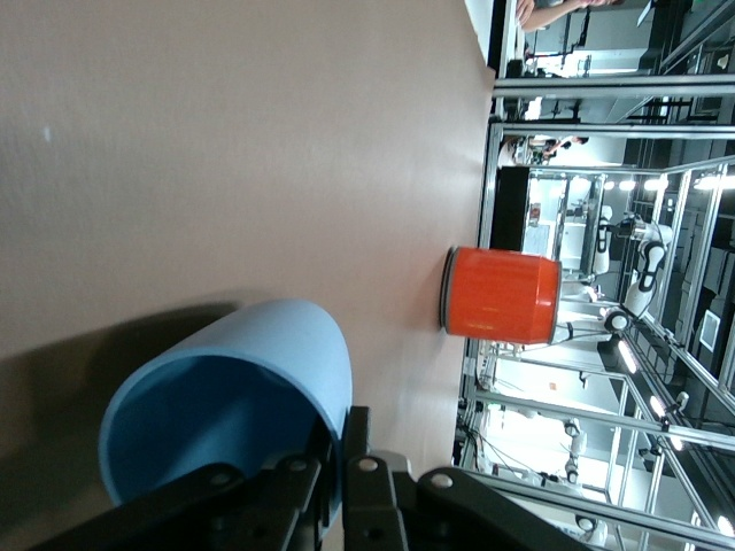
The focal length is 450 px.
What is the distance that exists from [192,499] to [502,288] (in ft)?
2.464

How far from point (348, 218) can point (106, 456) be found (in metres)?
0.254

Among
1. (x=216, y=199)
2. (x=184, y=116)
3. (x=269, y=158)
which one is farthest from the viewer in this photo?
(x=269, y=158)

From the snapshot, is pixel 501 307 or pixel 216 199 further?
pixel 501 307

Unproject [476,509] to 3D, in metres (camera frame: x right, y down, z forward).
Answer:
(0.023, 0.051, 0.099)

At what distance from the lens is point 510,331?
2.684 feet

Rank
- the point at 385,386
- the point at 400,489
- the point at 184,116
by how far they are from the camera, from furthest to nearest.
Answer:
the point at 385,386 > the point at 184,116 > the point at 400,489

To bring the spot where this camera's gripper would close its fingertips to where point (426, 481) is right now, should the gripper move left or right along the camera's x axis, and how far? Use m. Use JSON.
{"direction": "right", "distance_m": 0.024}

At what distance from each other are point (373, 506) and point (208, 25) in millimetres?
191

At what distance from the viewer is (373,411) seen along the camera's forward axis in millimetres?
484

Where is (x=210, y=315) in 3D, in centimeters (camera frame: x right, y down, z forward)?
(-7.4, 1.6, 20.6)

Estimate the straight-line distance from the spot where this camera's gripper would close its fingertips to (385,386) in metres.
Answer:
0.356

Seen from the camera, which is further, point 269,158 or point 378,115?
point 378,115

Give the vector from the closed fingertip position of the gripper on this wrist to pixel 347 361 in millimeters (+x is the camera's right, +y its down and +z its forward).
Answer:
(0, -27, 29)

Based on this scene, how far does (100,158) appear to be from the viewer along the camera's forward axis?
0.468 feet

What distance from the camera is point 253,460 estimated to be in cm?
18.7

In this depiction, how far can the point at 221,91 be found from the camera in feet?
0.640

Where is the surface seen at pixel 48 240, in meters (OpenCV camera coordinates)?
(-0.094, -0.012, 0.129)

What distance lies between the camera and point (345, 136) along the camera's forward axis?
0.330 metres

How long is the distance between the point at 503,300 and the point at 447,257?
130 millimetres

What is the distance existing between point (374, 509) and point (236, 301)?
0.152 meters

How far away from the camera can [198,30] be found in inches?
7.04

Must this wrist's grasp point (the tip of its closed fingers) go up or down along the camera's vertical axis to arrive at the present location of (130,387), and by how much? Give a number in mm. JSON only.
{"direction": "up", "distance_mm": 31}

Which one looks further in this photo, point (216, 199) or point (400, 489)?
point (216, 199)

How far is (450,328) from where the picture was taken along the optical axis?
86.1 centimetres

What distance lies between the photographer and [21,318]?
0.124 meters

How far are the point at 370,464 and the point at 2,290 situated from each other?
10.9cm
